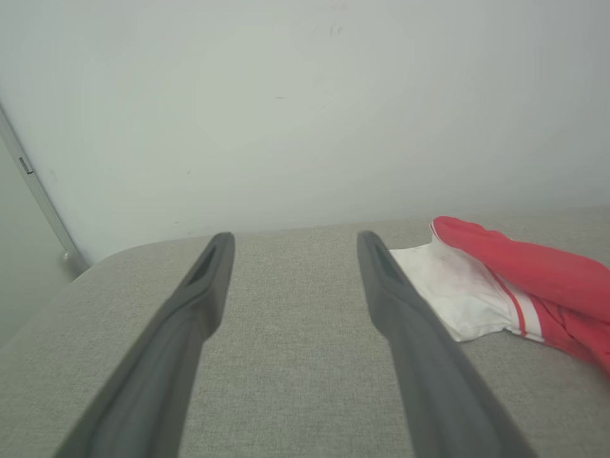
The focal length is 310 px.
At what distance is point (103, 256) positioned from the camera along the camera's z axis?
75.0 cm

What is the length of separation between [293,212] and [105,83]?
421mm

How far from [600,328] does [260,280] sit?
0.922 ft

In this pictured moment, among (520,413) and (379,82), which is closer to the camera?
(520,413)

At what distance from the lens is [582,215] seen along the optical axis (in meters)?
0.38

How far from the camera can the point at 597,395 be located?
0.19 meters

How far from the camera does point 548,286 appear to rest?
8.69 inches

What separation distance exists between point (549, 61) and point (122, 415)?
0.68 meters

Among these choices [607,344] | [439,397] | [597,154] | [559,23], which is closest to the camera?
[439,397]

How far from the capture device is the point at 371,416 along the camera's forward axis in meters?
0.20

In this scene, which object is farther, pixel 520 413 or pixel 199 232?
pixel 199 232

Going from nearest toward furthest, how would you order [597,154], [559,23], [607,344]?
[607,344] < [559,23] < [597,154]

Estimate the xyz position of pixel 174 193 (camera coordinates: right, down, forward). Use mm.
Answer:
(-274, -75, 648)

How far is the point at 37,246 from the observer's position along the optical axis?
25.48 inches

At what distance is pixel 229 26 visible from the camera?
1.615 ft

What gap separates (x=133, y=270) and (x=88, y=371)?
0.16 m

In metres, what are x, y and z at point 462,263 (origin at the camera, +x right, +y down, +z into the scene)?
(0.160, 0.035, 0.315)

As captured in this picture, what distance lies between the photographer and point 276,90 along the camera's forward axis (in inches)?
21.03

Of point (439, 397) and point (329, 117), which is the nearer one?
point (439, 397)

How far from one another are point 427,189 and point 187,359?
0.60m

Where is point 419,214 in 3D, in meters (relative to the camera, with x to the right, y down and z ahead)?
(0.228, -0.030, 0.622)

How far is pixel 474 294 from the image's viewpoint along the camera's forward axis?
0.871ft

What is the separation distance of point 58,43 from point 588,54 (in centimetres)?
89.4
